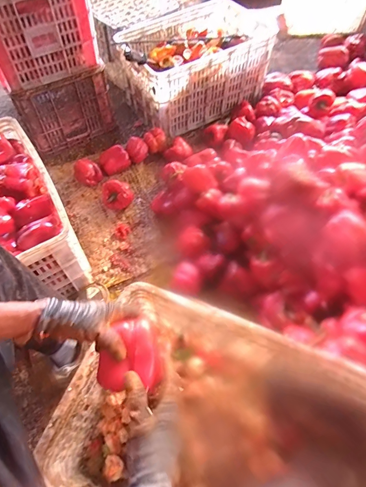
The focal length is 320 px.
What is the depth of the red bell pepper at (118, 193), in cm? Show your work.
Edges: (101, 195), (134, 195)
Real size ≈ 9.7 cm
Apparent size = 134 - 101 = 33 px
Distance = focal length * real size / apparent size = 320 * 9.7 / 33 = 94.1 cm
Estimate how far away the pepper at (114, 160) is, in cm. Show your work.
Edges: (101, 168), (128, 153)
Real size ≈ 10.0 cm
Apparent size = sqrt((128 - 101)^2 + (168 - 153)^2) = 31 px
Distance = focal length * real size / apparent size = 320 * 10.0 / 31 = 103.2 cm
